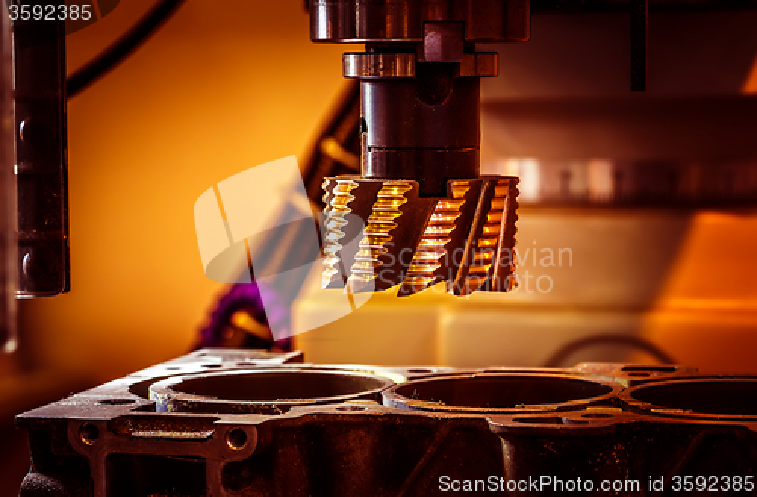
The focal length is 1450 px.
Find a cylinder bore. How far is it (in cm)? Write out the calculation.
Position in the image: (262, 390)
Edges: (150, 396), (389, 384)
Apparent size = sqrt((389 - 150)^2 + (396 - 384)^2) = 239 px
True size ≈ 9.0 cm
Depth = focal length * true size / apparent size = 1450 * 9.0 / 239 = 54.6 cm
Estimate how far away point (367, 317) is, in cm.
65.3
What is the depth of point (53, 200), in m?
0.471
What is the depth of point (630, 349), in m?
0.621
